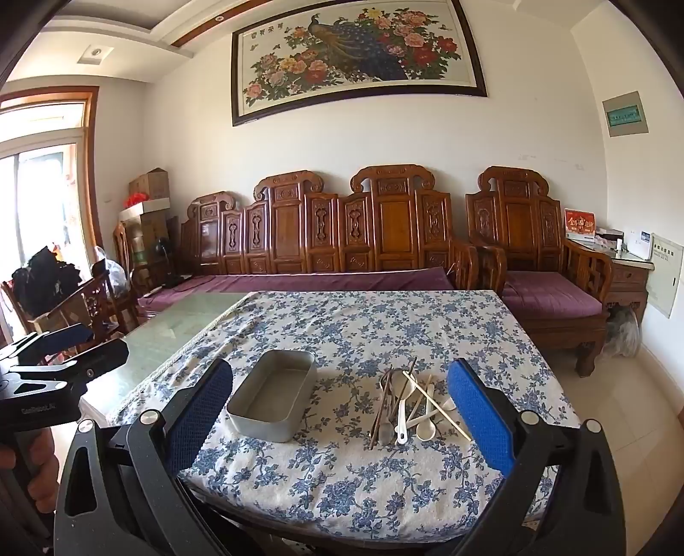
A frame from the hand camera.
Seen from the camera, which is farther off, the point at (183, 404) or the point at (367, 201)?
point at (367, 201)
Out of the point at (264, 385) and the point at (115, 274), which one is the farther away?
point at (115, 274)
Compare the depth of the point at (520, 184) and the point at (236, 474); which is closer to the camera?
point at (236, 474)
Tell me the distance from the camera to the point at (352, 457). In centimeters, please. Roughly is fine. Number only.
35
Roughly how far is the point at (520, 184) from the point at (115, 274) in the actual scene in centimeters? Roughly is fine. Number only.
296
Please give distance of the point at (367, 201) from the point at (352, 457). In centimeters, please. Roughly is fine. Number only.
146
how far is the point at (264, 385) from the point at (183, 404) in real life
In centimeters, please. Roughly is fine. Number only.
49
